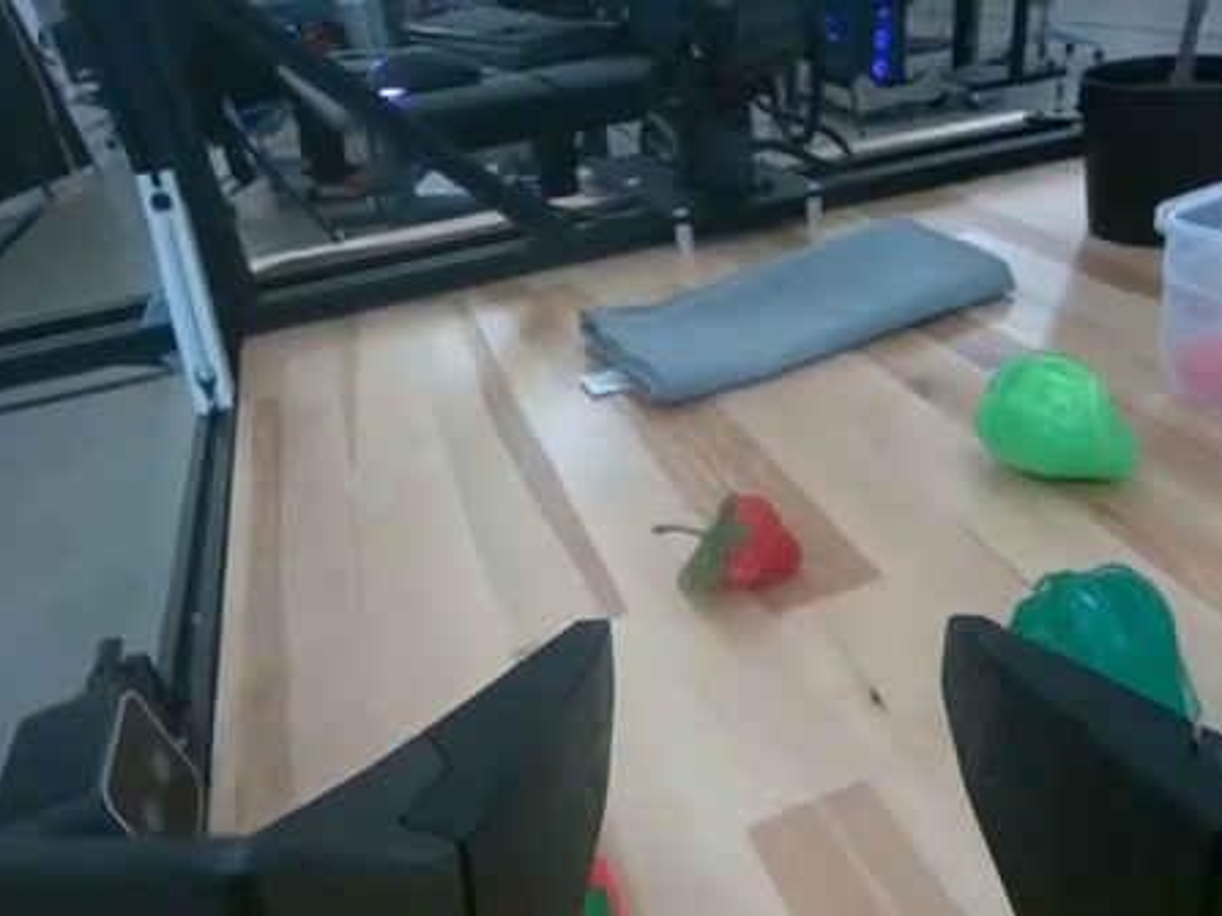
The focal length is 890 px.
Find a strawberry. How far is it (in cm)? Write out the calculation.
Location: (744, 556)
Opposite edges: (680, 571), (783, 525)
Size in pixels = √((783 − 680)² + (571 − 525)²) = 113 px
True size ≈ 4.3 cm
Depth = focal length × true size / size in pixels = 890 × 4.3 / 113 = 33.9 cm
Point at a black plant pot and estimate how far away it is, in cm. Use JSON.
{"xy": [1171, 135], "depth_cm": 53.0}
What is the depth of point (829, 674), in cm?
28.8
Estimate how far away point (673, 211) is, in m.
0.643
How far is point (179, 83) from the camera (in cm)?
50.3
